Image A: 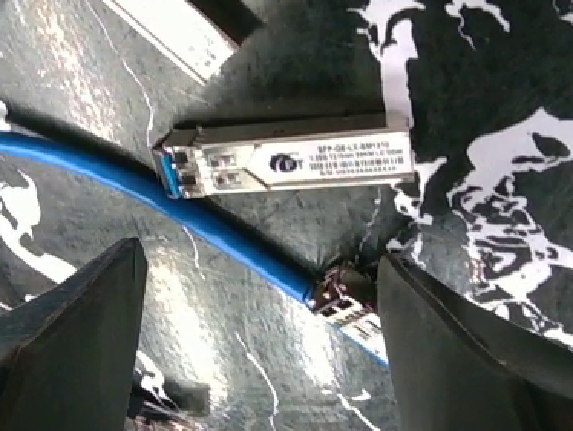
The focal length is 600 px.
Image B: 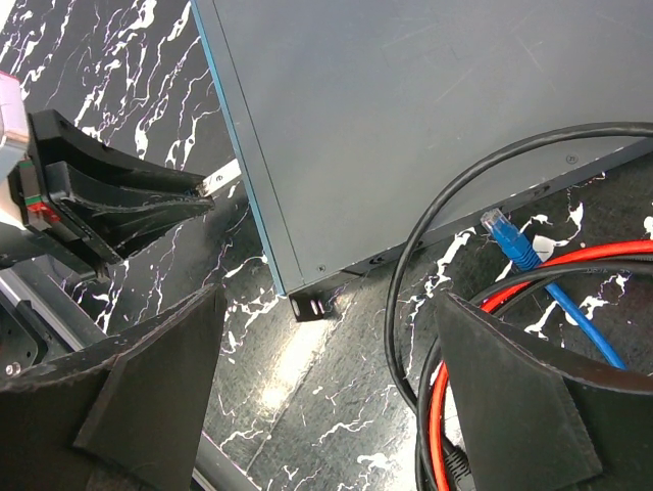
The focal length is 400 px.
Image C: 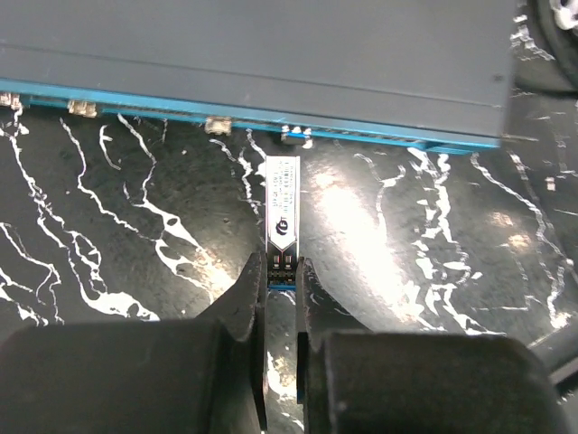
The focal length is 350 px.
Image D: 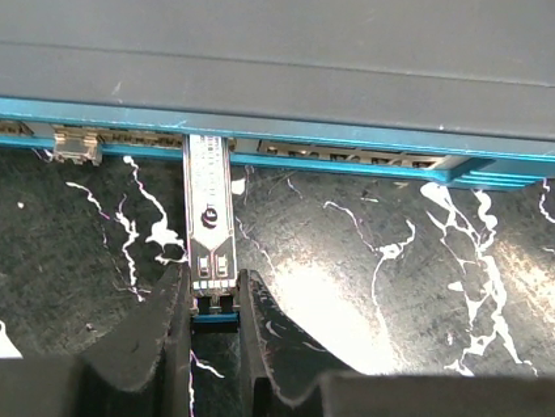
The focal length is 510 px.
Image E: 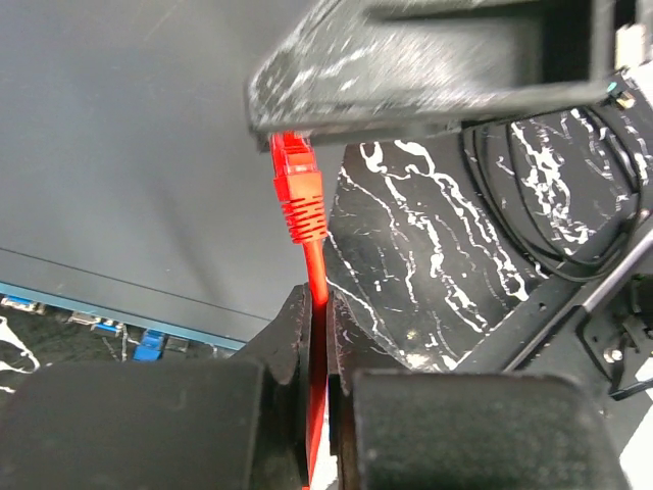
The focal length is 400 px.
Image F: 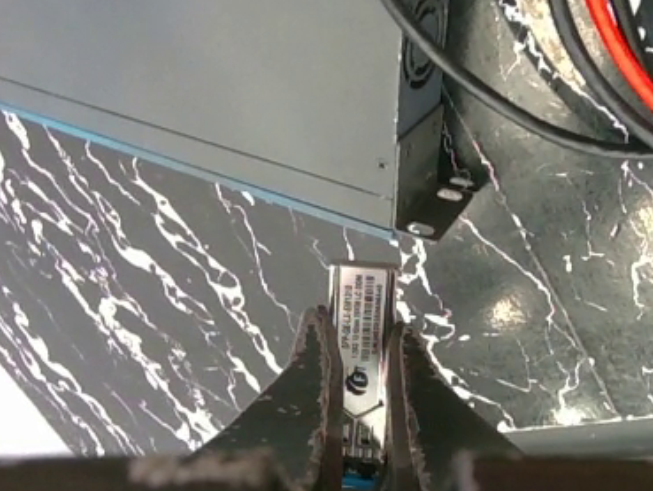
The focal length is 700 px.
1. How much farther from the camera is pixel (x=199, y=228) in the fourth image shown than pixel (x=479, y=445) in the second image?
3.6 cm
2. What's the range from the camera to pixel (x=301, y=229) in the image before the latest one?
12.5 cm
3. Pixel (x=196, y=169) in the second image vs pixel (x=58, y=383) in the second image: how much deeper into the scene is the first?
29.8 cm
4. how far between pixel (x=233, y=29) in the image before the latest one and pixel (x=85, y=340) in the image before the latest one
22.7 cm
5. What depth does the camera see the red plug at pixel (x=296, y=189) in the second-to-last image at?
12.2 cm
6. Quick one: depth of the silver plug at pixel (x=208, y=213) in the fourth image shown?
14.1 cm
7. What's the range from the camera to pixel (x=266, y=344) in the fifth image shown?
9.1 cm
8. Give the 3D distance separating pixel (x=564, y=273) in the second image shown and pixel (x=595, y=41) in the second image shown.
12.7 cm
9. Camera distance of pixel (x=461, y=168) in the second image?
23.2 cm
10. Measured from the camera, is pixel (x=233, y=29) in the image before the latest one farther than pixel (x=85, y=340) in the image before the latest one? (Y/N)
Y
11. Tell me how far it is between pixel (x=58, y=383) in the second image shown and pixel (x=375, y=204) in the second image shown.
20.4 cm
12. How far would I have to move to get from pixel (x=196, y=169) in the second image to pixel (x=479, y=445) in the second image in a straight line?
32.8 cm
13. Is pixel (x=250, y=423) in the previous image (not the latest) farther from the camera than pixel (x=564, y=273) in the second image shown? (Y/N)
N
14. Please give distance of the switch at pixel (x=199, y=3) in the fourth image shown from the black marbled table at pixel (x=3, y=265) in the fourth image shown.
10.8 cm
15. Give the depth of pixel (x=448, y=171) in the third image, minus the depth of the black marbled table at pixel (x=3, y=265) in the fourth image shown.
6.0 cm
